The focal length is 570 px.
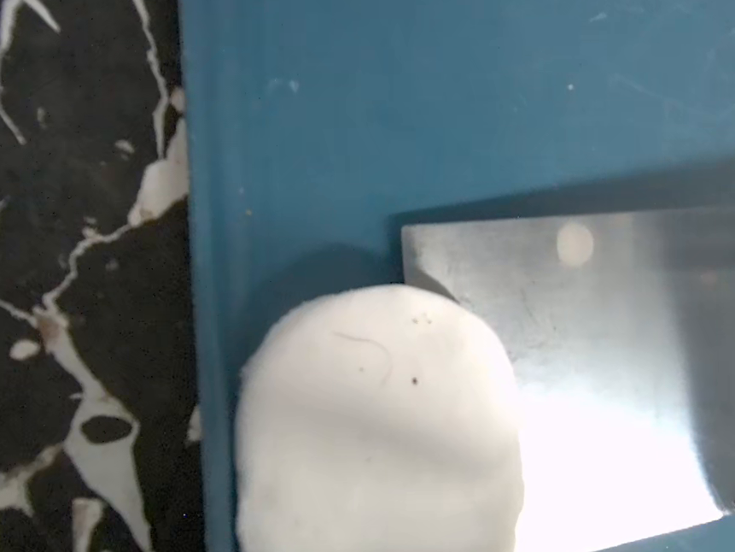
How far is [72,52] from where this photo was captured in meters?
0.10

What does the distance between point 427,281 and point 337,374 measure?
2.8cm

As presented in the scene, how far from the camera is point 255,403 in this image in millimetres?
101

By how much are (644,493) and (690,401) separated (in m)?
0.02

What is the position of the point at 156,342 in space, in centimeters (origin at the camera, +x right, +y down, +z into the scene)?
(-3.5, 1.1, 10.5)

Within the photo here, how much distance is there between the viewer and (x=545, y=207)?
0.436ft

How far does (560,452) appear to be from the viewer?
119 millimetres

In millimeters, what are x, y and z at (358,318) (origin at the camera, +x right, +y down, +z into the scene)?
(-1, 7, 100)

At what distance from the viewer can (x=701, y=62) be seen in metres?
0.16

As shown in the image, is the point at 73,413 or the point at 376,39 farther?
the point at 376,39

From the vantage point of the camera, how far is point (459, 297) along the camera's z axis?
117 mm

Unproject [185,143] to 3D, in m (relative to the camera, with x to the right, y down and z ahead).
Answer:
(-0.031, -0.021, 0.110)

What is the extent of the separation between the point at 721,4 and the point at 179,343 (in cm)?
17.3

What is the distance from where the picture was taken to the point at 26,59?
0.334 ft

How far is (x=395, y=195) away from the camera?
119 millimetres

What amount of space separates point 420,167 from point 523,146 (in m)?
0.03

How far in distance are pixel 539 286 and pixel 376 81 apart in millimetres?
52

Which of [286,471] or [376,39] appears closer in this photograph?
[286,471]

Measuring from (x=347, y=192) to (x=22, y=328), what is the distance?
5.7cm

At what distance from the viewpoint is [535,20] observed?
5.35 inches
